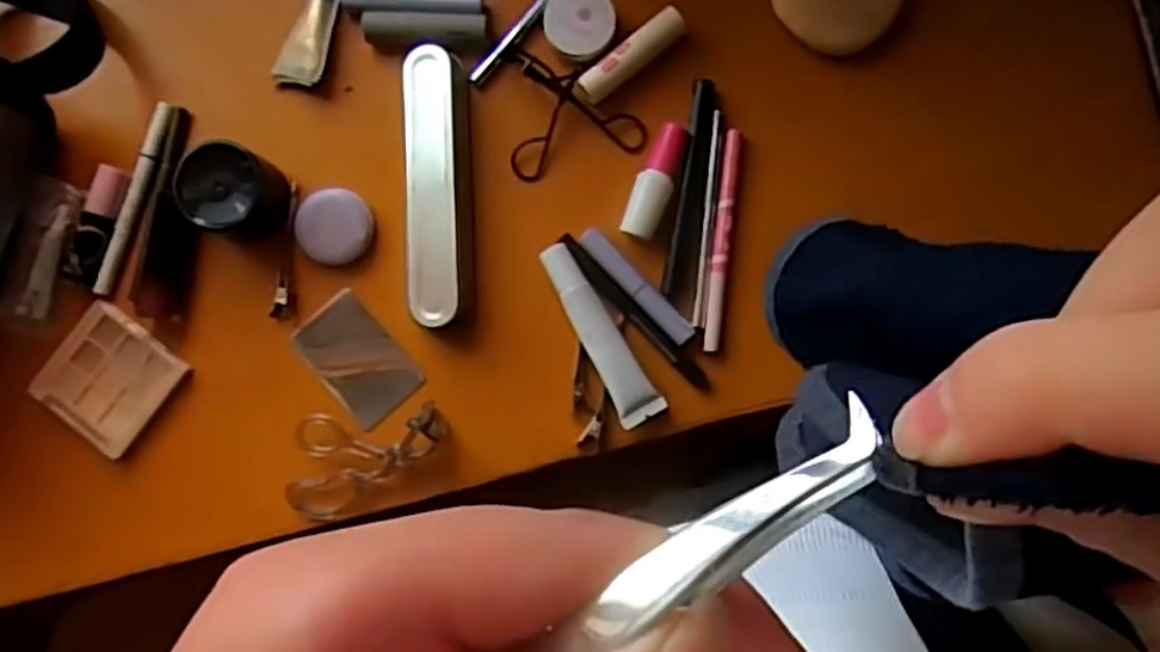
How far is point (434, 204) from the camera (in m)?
0.515
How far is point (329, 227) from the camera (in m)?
0.518
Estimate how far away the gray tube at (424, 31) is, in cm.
53.4
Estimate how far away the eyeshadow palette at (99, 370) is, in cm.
52.9
